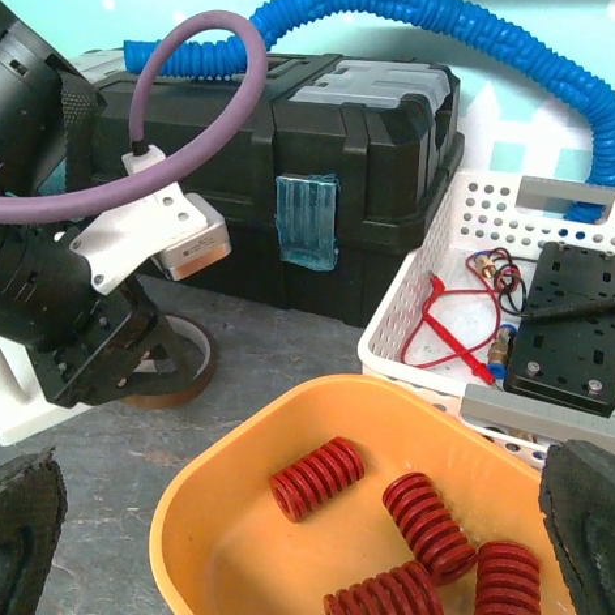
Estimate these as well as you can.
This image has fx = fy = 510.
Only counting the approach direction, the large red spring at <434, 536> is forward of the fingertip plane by 0.108 m.
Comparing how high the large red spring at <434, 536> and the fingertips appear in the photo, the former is lower.
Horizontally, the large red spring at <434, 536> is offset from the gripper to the right.
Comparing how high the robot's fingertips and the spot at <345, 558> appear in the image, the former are higher.
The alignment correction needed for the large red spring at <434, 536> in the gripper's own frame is 0.075 m right and 0.153 m down.
